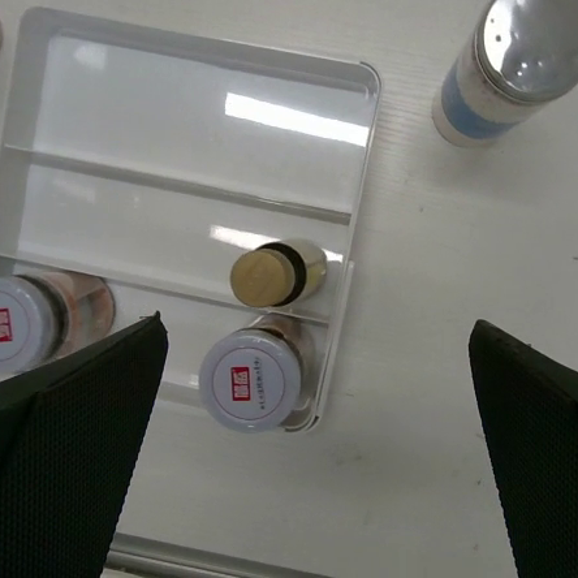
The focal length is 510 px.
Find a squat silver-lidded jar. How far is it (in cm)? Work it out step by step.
Location: (533, 44)
Edges: (477, 28), (549, 100)
Size in pixels = √((549 - 477)² + (100 - 28)²) = 102 px
Actual size ≈ 5.0 cm
Depth = focal length × actual size / size in pixels = 510 × 5.0 / 102 = 25.0 cm
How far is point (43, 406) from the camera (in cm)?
8.9
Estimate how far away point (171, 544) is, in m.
0.426
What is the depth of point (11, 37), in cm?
39.9
